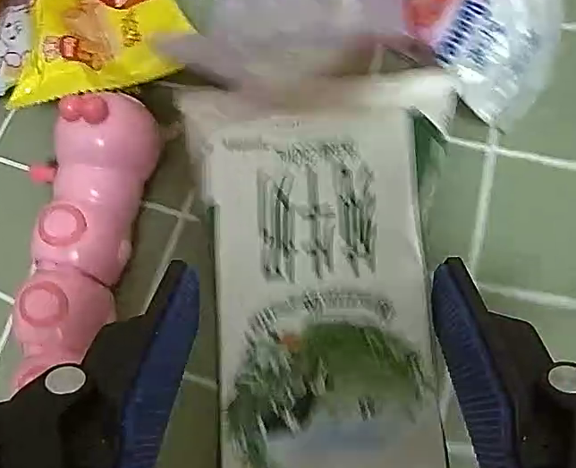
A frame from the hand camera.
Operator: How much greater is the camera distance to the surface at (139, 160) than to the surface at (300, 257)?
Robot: The range offset of the surface at (139, 160) beyond the surface at (300, 257) is 44 mm.
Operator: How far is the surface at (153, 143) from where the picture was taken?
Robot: The distance from the camera to the surface at (153, 143) is 174 mm.
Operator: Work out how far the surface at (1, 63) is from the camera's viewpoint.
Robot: Relative to the camera, the surface at (1, 63) sits at a depth of 204 mm.
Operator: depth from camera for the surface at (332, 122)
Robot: In this image, the depth of the surface at (332, 122) is roughly 140 mm.
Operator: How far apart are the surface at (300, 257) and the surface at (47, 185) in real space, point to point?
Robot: The surface at (300, 257) and the surface at (47, 185) sit about 117 mm from each other.
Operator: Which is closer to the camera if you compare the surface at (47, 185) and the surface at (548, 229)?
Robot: Of the surface at (548, 229) and the surface at (47, 185), the one nearer the lens is the surface at (548, 229).
